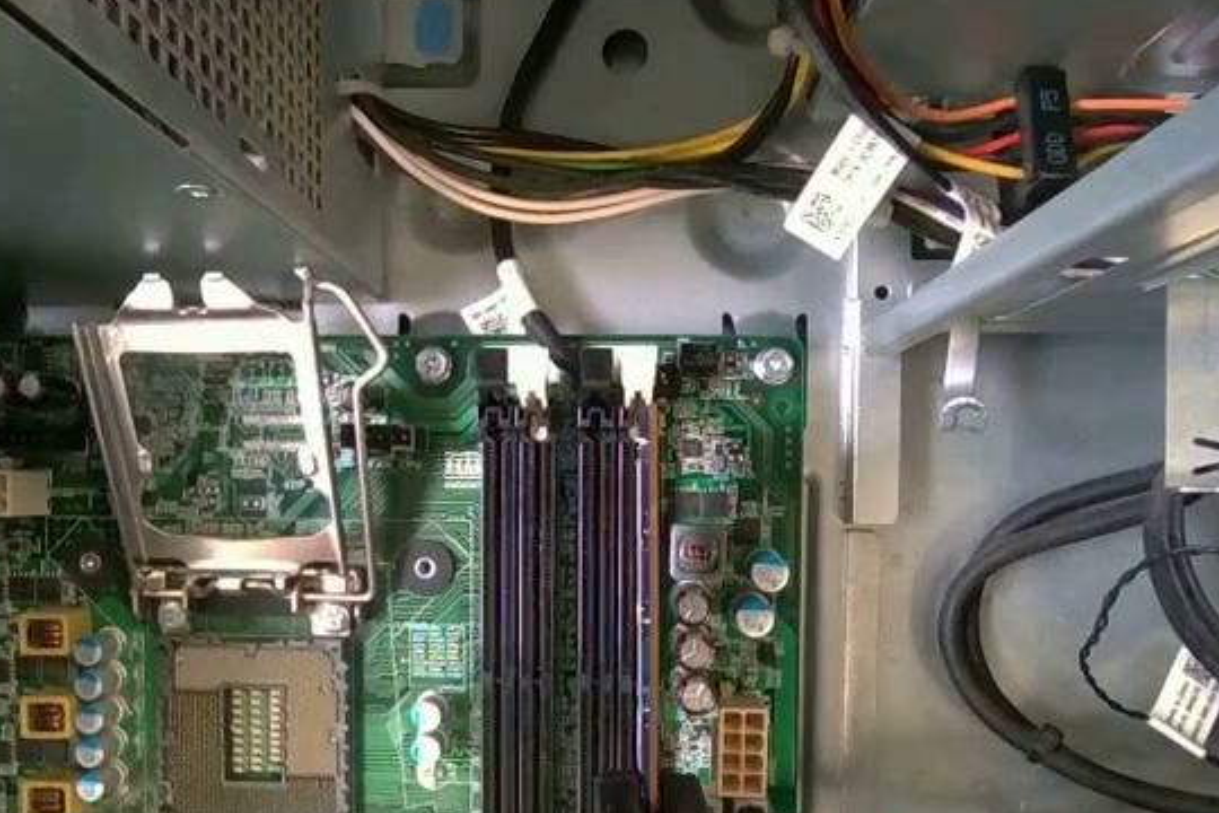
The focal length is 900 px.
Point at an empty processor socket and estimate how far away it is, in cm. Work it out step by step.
Location: (251, 730)
Edges: (168, 733), (348, 733)
Size in pixels = 348 - 168 = 180 px
True size: about 4.0 cm
Distance from the camera = focal length * true size / size in pixels = 900 * 4.0 / 180 = 20.0 cm
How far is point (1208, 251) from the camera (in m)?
0.13
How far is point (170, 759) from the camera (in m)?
0.20
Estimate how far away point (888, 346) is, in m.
0.18
